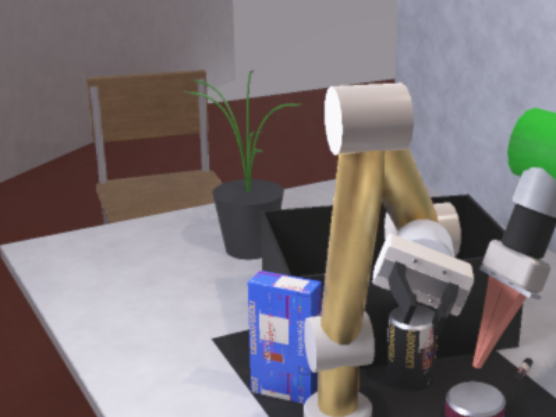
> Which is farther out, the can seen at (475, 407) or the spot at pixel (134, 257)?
The spot at pixel (134, 257).
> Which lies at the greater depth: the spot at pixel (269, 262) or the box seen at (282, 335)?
The spot at pixel (269, 262).
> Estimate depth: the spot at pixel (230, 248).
Around 1.75 m.
